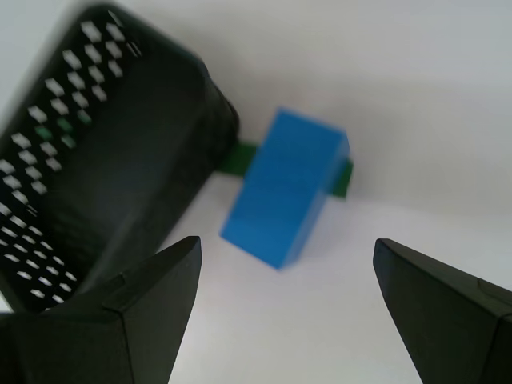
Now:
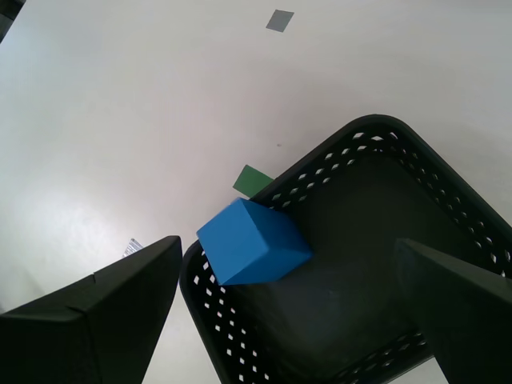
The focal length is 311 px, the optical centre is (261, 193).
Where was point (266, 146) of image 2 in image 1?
hidden
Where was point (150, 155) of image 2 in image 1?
out of view
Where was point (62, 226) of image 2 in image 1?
out of view
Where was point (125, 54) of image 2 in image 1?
out of view
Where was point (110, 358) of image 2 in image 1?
on the gripper
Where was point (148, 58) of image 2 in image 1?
out of view
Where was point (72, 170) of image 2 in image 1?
out of view
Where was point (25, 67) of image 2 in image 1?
out of view
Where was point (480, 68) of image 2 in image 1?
out of view
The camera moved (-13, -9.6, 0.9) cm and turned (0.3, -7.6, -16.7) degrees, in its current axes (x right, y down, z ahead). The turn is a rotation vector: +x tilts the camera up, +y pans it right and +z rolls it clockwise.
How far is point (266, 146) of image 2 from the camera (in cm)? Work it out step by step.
Match in image 1: hidden, so can't triangulate
Estimated depth ≈ 29.3 cm
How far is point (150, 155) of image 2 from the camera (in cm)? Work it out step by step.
Match in image 1: out of view, so can't triangulate
Estimated depth ≈ 35.2 cm
